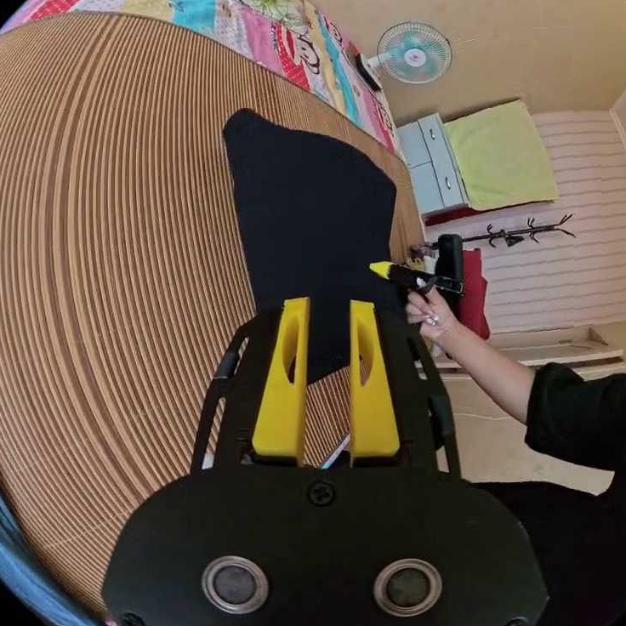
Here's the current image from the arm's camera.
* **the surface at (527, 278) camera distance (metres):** 2.0
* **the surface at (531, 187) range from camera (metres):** 1.5
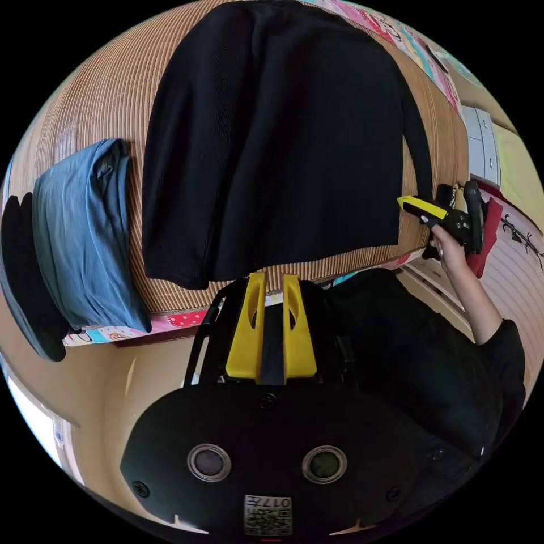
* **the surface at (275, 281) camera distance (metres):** 0.3
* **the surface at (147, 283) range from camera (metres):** 0.3
